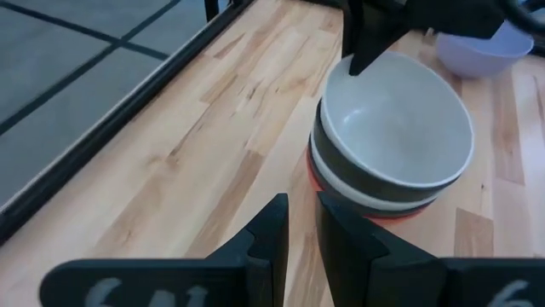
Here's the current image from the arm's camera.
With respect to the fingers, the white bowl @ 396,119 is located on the right.
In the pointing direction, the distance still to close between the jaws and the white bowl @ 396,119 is 20.7 centimeters.
